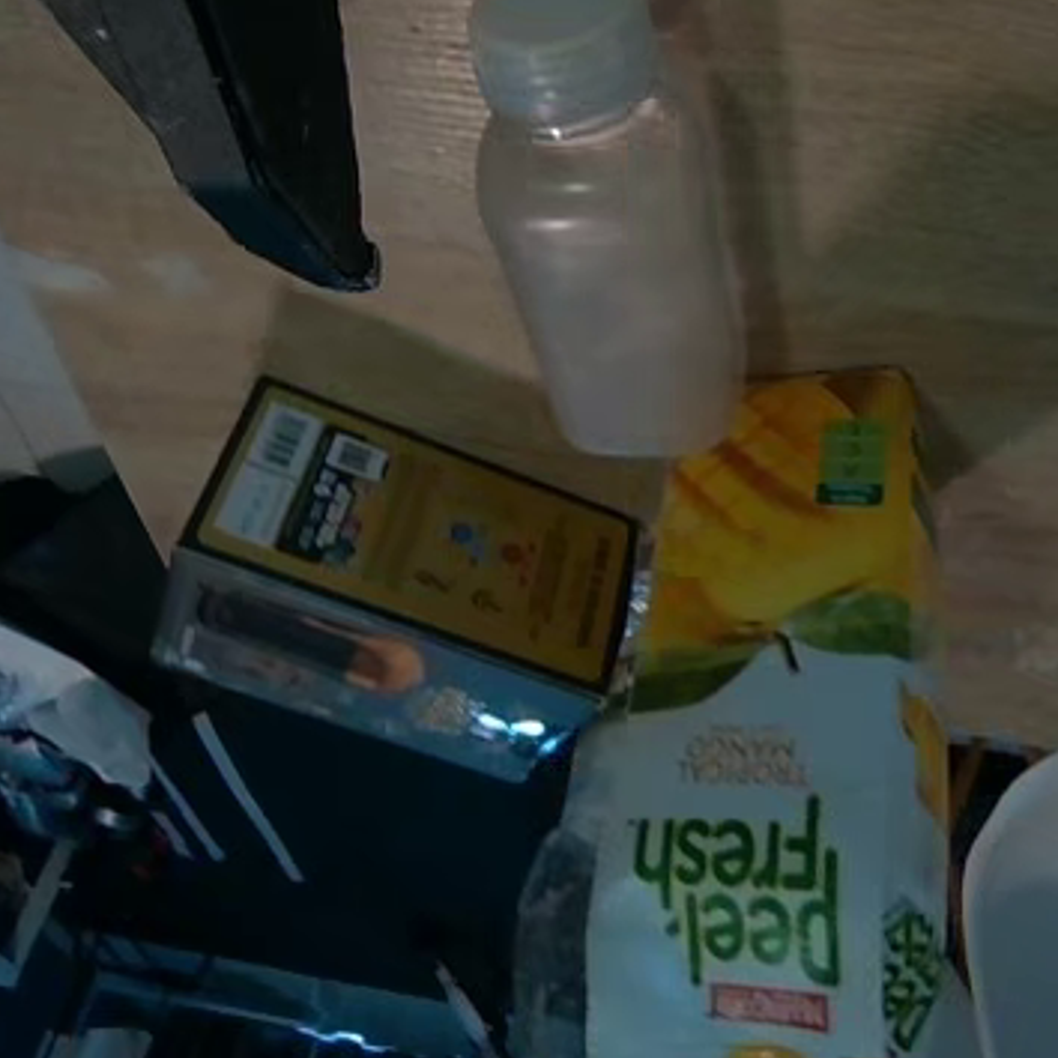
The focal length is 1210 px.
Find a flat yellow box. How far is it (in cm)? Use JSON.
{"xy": [413, 569], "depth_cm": 39.2}
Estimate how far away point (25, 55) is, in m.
0.314
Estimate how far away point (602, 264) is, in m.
0.279
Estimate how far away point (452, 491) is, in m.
0.413
